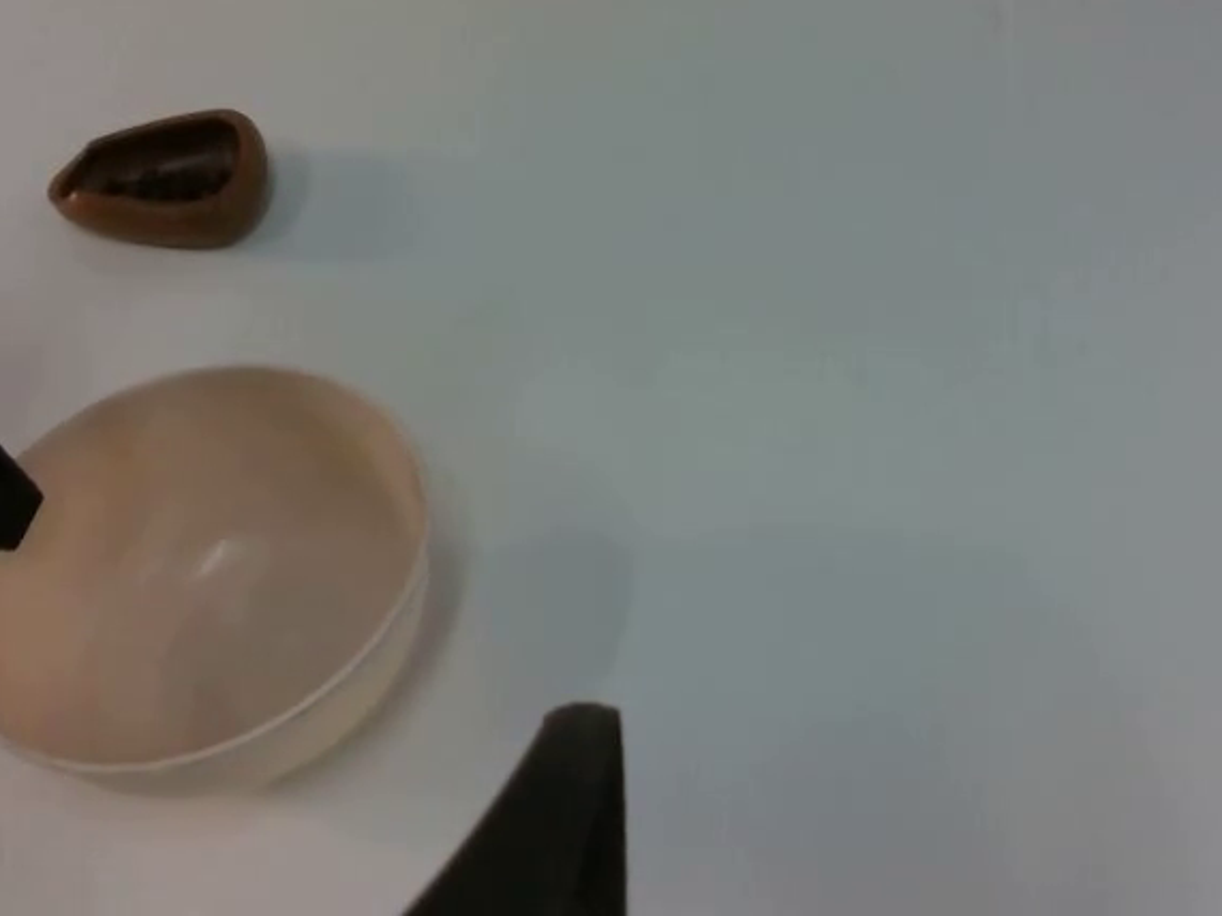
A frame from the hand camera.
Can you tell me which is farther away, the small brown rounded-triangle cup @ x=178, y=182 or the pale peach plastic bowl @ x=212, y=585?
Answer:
Farther: the small brown rounded-triangle cup
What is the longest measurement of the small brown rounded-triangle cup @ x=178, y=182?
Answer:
Somewhere around 9.5 centimeters.
